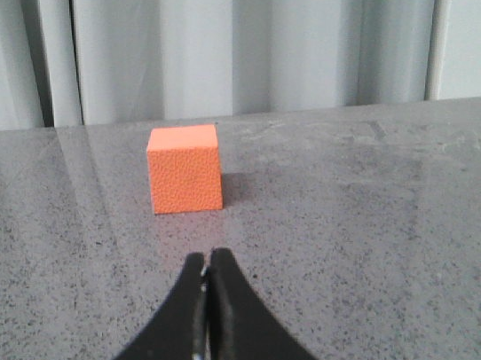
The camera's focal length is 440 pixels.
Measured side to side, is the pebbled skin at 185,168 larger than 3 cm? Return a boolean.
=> true
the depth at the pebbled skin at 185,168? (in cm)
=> Relative to the camera, the pebbled skin at 185,168 sits at a depth of 36.2 cm.
